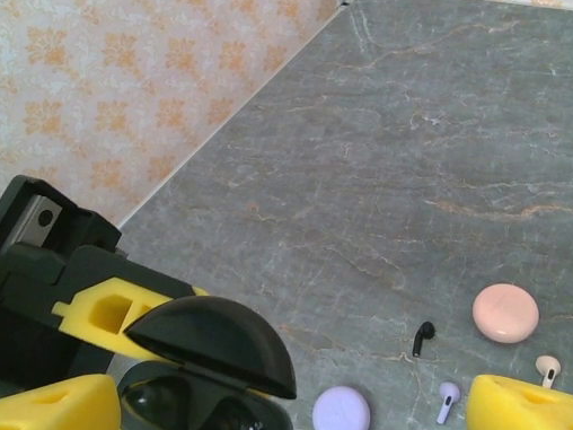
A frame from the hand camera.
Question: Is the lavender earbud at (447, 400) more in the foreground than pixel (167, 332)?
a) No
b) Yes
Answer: a) No

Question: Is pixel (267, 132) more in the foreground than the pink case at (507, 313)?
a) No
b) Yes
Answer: a) No

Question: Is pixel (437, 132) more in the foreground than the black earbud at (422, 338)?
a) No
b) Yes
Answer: a) No

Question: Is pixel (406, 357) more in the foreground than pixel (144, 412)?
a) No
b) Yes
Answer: a) No

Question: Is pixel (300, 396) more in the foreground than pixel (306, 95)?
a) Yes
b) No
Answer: a) Yes

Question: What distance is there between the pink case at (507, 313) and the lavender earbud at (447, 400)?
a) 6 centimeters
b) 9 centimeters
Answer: b) 9 centimeters

